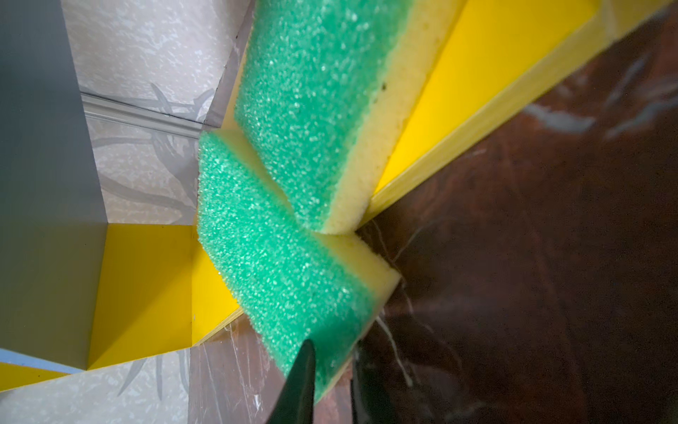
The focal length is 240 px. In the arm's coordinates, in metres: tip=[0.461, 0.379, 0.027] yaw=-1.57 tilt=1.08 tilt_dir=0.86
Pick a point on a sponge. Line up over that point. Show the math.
Sponge: at (311, 286)
Where the gripper would land: (354, 342)
Offset right in the picture ~ 0.010 m (measured in the arm's xy plane; from this camera angle, the point appears left of the landing spot)
Offset up in the picture ~ 0.025 m
Picture right, in the arm's axes = (cos(yaw), sin(yaw)) = (cos(-1.57), sin(-1.57)) = (0.001, -1.000)
Picture up, in the arm's axes = (-sin(yaw), cos(yaw)) = (1.000, 0.001)
Move = offset right * picture right + offset up * picture up = 0.010 * (0.001, -1.000) + 0.025 * (1.000, 0.001) = (0.025, -0.010) m
Target = tip + move = (0.461, 0.379) + (0.025, -0.010) = (0.486, 0.369) m
Distance to move = sqrt(0.025**2 + (-0.010)**2) = 0.027 m
Already lined up (within 0.02 m)? 0.027 >= 0.02, so no
